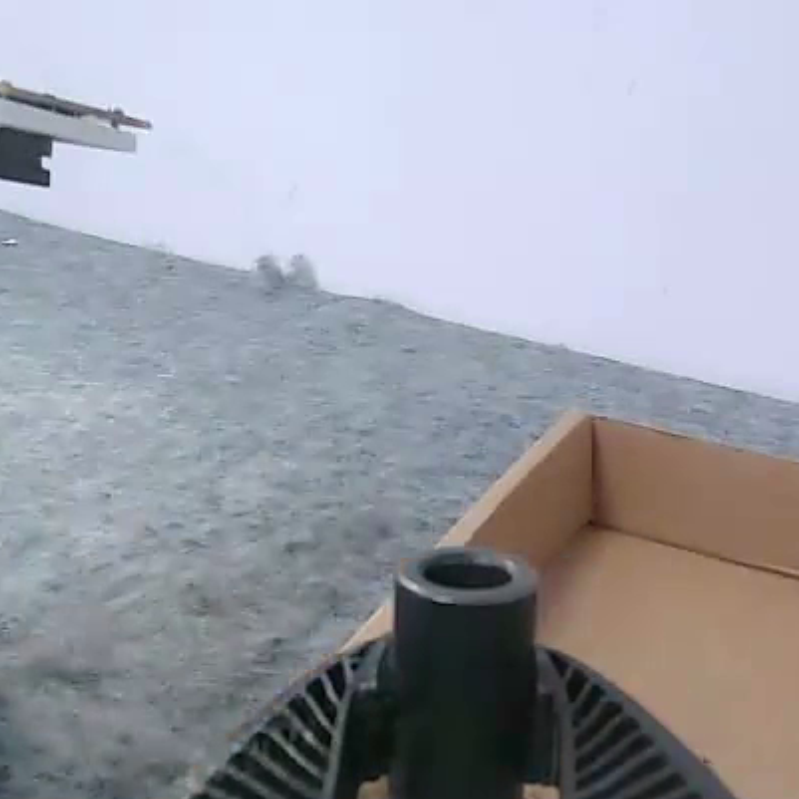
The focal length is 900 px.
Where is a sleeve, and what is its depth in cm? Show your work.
Pixel: (463, 618)
Edges: (391, 698), (536, 698)
Size in pixels = 536 - 391 = 145 px
Physical size: about 1.9 cm
Depth = focal length * physical size / size in pixels = 900 * 1.9 / 145 = 11.8 cm
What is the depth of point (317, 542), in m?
0.314
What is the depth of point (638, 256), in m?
0.443
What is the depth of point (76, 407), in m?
0.384
